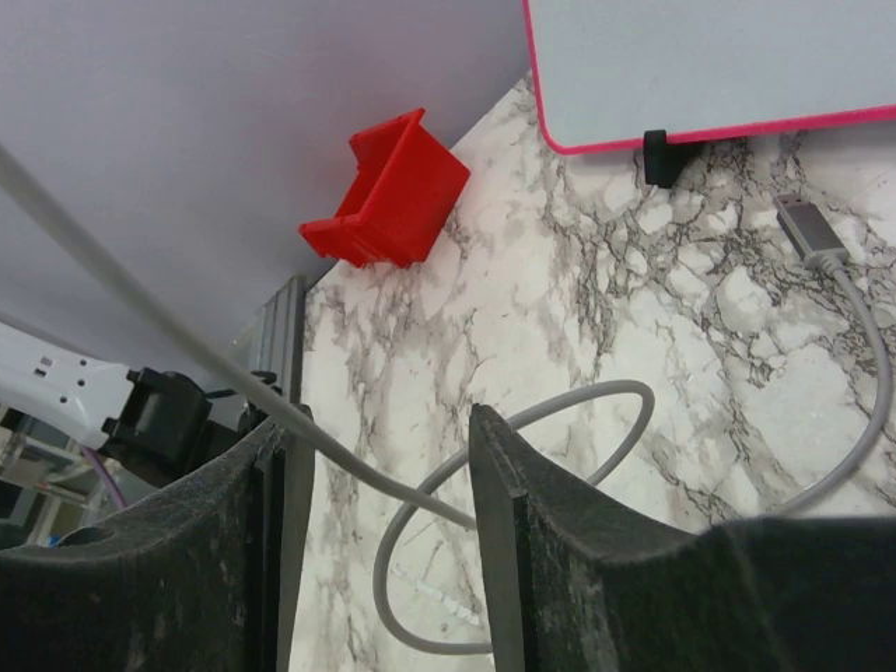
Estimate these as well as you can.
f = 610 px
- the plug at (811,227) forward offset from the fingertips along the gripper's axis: 13.3 cm
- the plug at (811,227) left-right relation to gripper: right
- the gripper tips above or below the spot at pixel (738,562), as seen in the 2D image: above
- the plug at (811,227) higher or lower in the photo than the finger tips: higher
